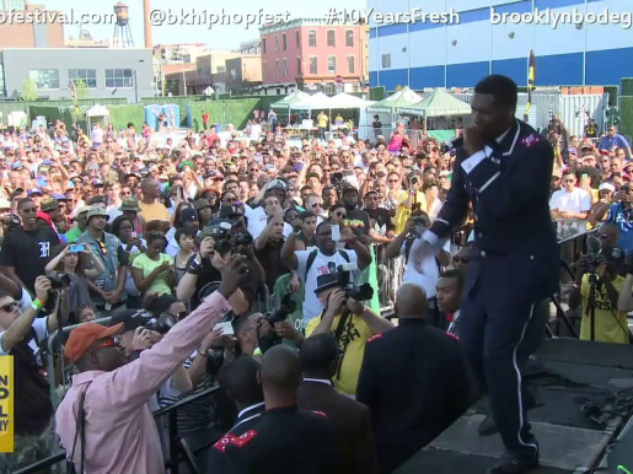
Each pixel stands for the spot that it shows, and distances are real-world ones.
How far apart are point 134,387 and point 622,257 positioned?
406cm

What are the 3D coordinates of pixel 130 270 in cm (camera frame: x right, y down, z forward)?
(-178, 32, 767)

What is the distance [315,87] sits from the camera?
4784 centimetres

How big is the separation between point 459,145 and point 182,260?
454 cm

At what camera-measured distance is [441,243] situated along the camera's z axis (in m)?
3.59

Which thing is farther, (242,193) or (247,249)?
(242,193)

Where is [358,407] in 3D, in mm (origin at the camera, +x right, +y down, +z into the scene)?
(192, 781, 3672)

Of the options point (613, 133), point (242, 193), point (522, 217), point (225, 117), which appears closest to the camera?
point (522, 217)

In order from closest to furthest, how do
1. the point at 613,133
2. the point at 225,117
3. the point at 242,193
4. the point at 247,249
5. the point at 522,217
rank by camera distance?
the point at 522,217 → the point at 247,249 → the point at 242,193 → the point at 613,133 → the point at 225,117

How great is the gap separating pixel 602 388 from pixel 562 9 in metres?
35.7

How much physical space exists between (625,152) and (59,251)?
12302 mm

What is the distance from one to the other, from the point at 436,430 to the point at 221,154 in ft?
51.5

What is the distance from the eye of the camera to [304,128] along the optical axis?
113 feet

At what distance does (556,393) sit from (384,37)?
1835 inches

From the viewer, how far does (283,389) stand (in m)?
3.27

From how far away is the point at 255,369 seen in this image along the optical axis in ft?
12.0

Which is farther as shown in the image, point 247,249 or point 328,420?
point 247,249

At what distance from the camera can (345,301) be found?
489cm

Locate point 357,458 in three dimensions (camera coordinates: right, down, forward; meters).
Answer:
(0.18, 0.99, 3.56)

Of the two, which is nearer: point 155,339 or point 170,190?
point 155,339

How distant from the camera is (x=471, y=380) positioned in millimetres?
4460

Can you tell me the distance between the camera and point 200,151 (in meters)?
22.0

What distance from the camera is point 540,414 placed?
425 cm
